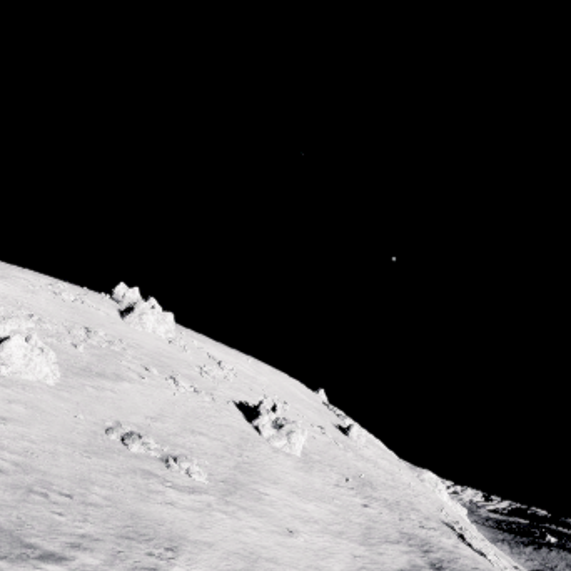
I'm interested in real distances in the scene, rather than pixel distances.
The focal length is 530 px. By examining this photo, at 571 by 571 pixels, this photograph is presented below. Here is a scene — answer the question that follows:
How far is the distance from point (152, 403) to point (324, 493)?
15440 mm

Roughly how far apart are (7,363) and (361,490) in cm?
3219

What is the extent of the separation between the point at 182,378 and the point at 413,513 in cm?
2546

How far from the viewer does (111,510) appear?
73.3 ft

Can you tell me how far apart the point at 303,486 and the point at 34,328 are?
2542 cm

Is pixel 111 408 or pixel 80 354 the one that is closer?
pixel 111 408

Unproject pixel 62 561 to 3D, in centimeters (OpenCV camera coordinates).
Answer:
(-743, 932, 1695)

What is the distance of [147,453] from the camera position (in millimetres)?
31028

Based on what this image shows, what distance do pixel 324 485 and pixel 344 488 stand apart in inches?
127

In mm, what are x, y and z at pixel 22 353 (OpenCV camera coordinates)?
(-16559, 4525, 33237)

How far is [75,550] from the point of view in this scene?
18.0m

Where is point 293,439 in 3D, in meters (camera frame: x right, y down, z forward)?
(0.68, 14.54, 47.86)

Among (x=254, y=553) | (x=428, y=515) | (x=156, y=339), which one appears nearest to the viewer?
(x=254, y=553)

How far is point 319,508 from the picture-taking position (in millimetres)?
37093

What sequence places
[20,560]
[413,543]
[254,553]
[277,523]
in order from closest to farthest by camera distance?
1. [20,560]
2. [254,553]
3. [277,523]
4. [413,543]

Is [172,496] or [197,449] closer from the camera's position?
[172,496]

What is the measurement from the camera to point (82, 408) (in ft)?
109

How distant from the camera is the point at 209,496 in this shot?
29462 millimetres

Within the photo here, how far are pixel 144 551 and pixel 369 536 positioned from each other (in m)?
20.7

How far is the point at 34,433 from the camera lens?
2646 centimetres

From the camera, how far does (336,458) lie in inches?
2229

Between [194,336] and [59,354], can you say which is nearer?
[59,354]

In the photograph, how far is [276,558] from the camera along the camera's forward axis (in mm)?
25643
